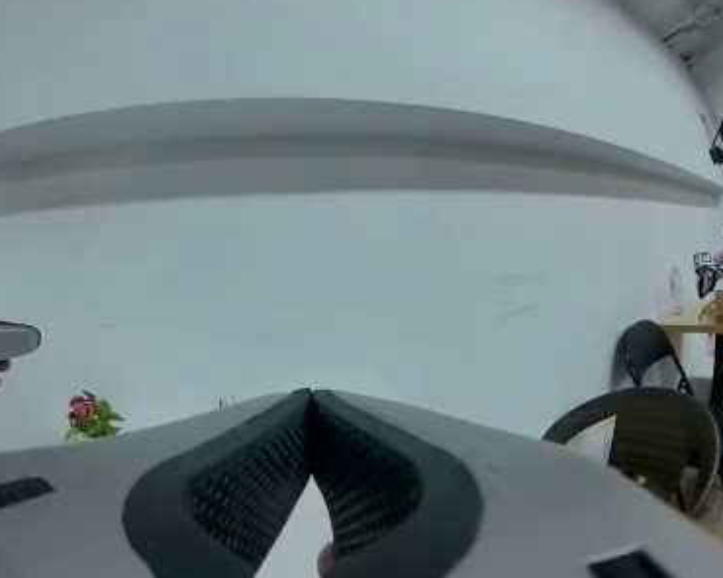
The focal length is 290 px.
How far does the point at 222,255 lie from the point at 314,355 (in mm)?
312

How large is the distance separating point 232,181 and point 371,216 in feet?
1.153

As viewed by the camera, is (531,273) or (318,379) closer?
(318,379)

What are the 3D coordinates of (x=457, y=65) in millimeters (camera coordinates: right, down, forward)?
(282, -582, 659)

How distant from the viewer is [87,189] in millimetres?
498

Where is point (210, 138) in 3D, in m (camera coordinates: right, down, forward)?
(-0.360, -0.361, 0.594)

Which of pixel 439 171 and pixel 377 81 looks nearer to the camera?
pixel 377 81

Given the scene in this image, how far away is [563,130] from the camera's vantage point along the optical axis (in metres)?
0.780

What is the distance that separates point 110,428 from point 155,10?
970mm

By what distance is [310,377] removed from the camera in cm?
68.2

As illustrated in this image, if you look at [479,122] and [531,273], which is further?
[531,273]

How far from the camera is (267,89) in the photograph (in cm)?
49.6

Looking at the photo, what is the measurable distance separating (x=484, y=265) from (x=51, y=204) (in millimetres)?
1166

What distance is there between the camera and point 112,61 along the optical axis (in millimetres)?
386

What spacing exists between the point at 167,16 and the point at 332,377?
3.161 ft

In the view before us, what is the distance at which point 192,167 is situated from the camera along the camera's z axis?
0.584 meters

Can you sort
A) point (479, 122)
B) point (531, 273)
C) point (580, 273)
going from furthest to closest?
point (580, 273) → point (531, 273) → point (479, 122)

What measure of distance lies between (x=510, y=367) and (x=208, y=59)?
1.125 meters

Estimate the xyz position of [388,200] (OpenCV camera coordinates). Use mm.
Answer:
(74, -224, 743)

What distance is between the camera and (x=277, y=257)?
652mm

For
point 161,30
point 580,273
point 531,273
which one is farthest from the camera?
point 580,273

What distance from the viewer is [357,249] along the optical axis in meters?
0.715

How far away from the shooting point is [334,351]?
698 mm
